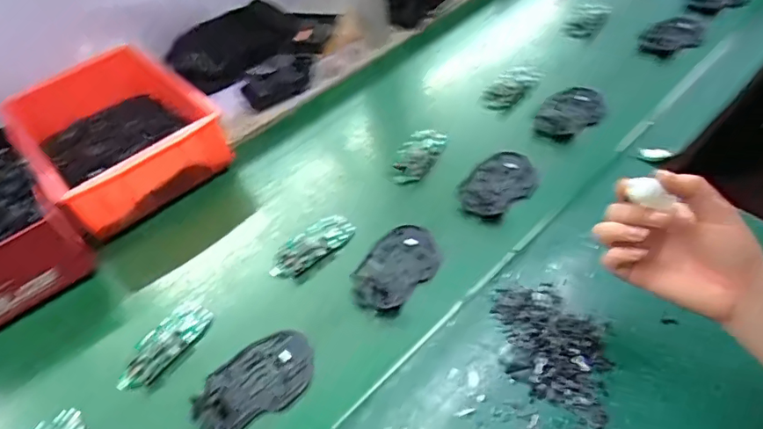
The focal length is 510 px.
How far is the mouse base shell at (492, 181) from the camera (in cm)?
63.0
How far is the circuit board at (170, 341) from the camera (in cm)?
52.0
